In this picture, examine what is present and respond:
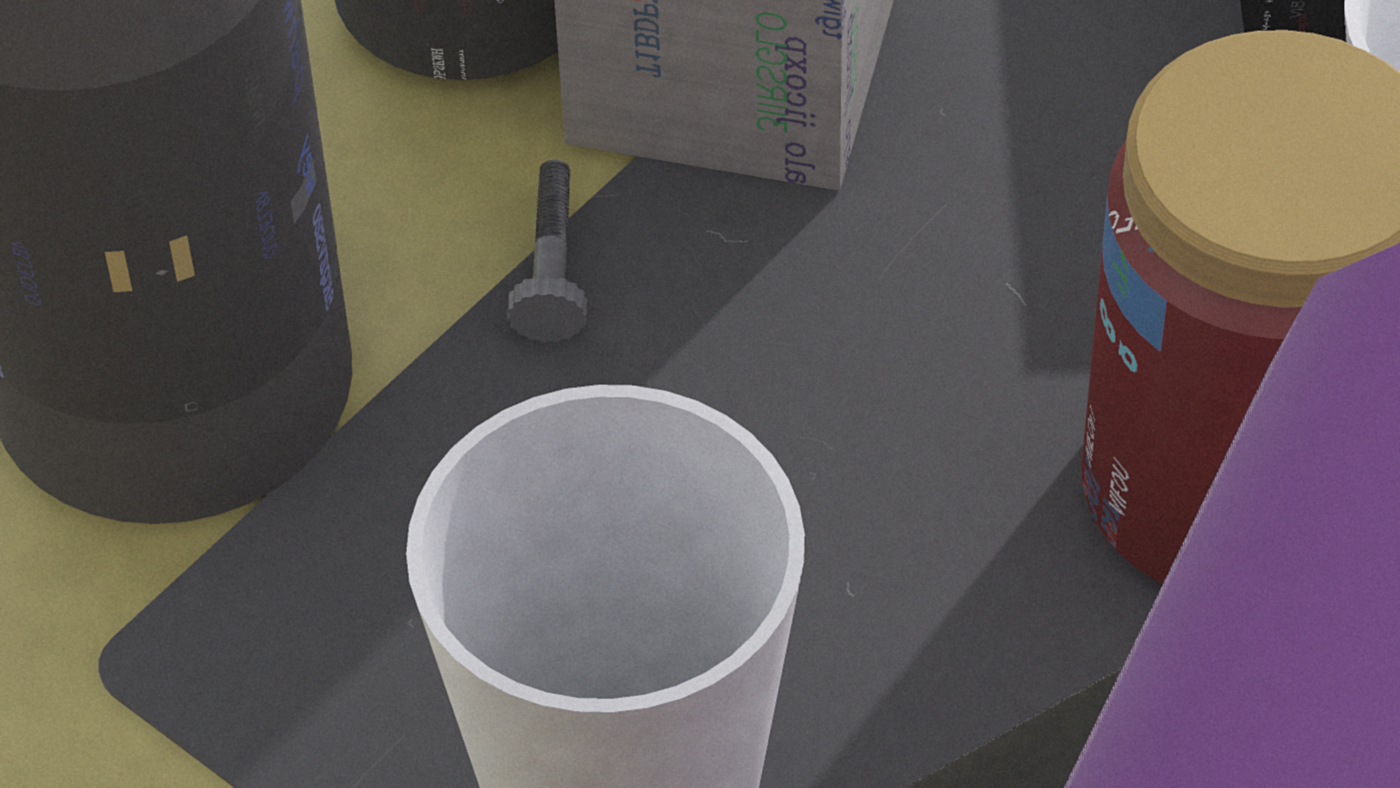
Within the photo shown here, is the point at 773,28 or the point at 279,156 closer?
the point at 279,156

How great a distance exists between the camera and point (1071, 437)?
0.960 metres

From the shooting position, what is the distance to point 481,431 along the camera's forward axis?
829 mm

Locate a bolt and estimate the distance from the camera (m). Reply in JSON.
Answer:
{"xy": [549, 290], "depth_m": 0.966}

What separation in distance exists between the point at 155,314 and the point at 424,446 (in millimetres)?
97

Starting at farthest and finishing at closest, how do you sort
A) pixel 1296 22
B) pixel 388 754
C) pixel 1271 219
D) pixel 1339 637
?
1. pixel 1296 22
2. pixel 388 754
3. pixel 1271 219
4. pixel 1339 637

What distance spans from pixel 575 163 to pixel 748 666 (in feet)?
0.822

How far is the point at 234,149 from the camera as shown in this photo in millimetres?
861

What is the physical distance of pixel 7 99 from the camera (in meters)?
0.831

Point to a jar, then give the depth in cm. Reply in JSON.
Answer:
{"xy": [1223, 259], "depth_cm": 83.4}

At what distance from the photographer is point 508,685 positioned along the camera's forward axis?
791mm

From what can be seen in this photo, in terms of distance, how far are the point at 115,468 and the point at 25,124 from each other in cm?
12.2

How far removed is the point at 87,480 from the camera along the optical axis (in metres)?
0.940

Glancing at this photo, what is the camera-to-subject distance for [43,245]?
0.869 meters

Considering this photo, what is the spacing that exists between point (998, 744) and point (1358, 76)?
15.53 inches

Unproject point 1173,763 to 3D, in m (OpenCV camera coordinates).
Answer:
(0.048, 0.038, 0.412)

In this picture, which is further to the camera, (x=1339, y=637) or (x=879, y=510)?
(x=879, y=510)

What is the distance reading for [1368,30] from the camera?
0.940 metres

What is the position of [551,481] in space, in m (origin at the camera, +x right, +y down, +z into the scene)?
(-0.031, 0.018, 0.849)
